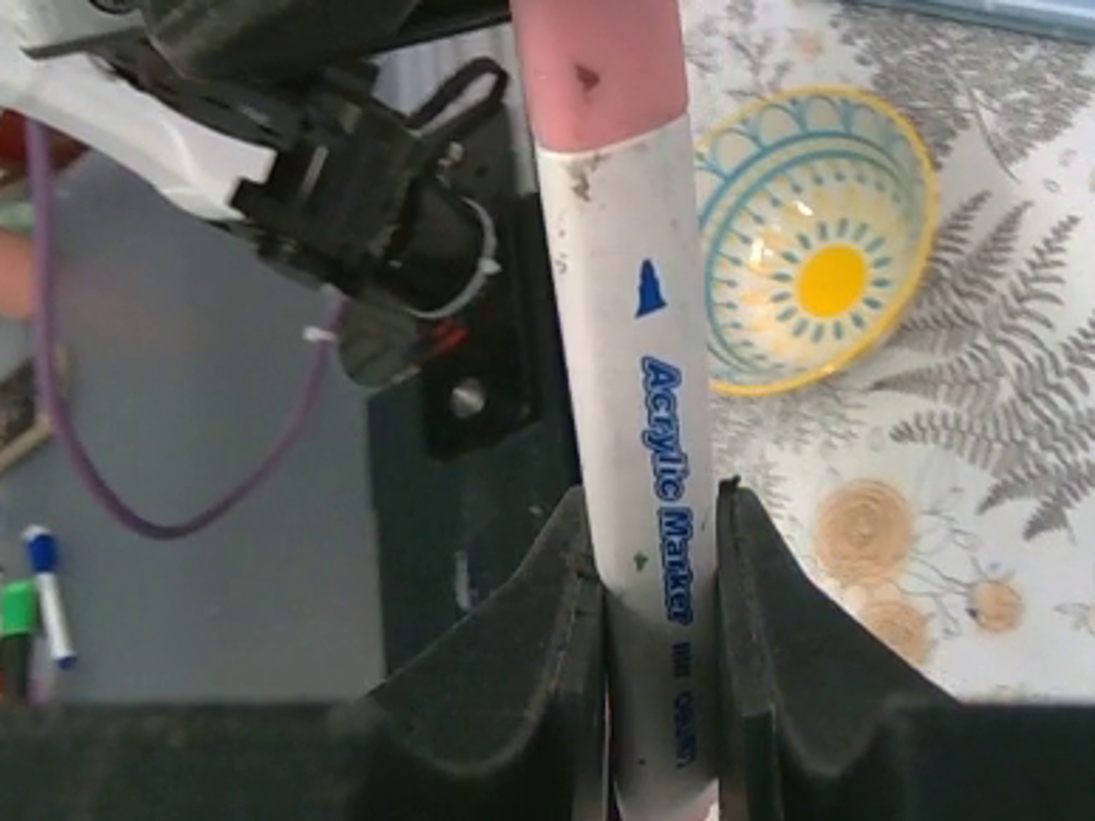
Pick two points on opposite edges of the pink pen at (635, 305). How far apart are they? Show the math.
True size ≈ 1.3 cm
Edge pixels: (560, 316), (703, 297)
Apparent size = sqrt((703 - 560)^2 + (316 - 297)^2) = 144 px
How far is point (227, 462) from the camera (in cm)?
65.1
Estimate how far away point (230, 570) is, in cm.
61.8
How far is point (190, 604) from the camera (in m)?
0.63
